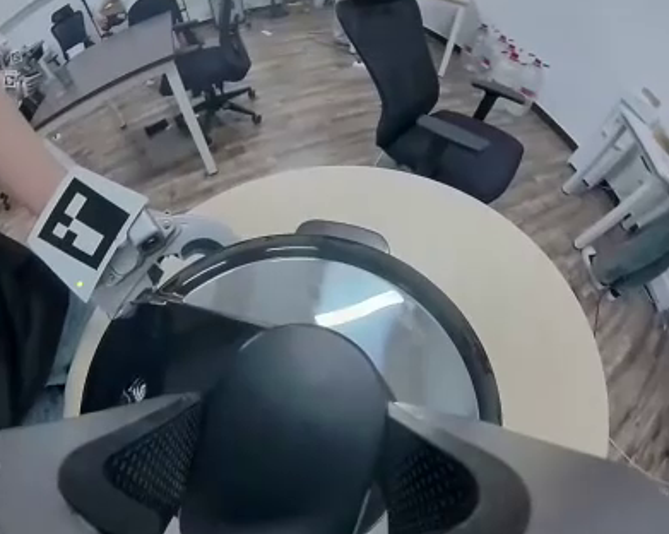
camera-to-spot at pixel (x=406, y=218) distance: 481 millimetres
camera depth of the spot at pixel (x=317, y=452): 70 millimetres
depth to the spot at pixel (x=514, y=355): 394 millimetres
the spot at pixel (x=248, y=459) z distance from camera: 69 millimetres
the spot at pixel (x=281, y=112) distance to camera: 1805 millimetres
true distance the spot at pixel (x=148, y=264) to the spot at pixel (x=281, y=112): 2011 millimetres
